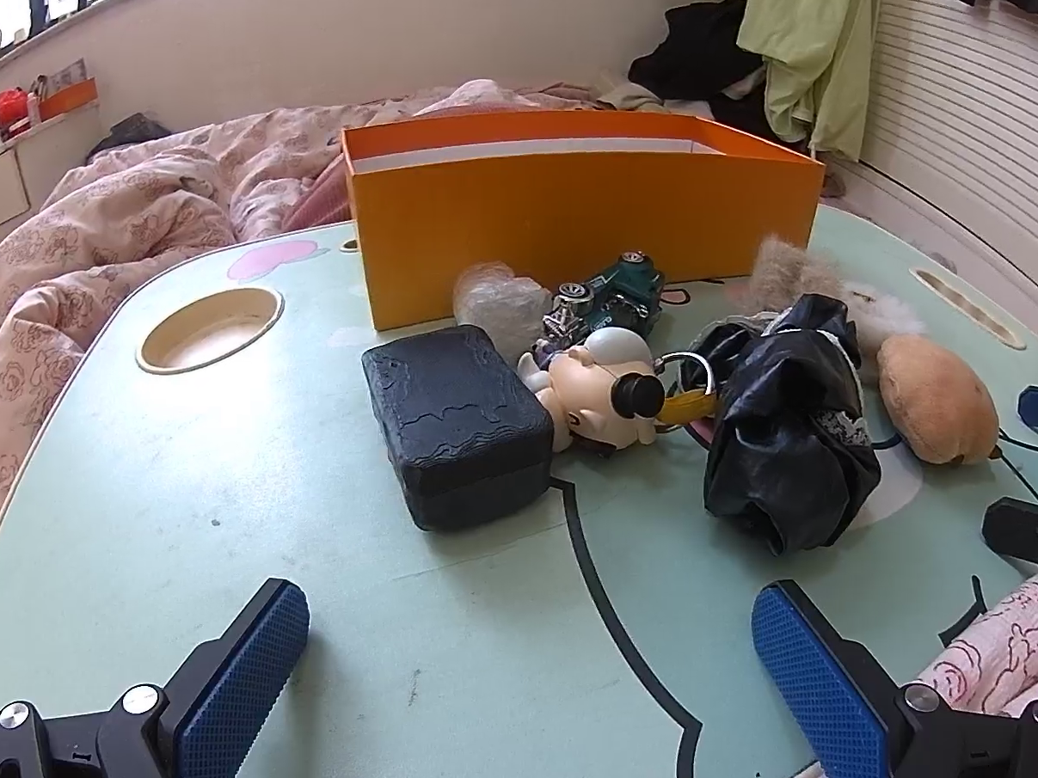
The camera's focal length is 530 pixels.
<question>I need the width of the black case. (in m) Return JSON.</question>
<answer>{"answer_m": 0.039}</answer>
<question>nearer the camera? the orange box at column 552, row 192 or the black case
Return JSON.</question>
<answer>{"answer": "black case"}</answer>
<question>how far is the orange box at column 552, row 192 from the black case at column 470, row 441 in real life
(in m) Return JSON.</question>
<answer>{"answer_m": 0.118}</answer>
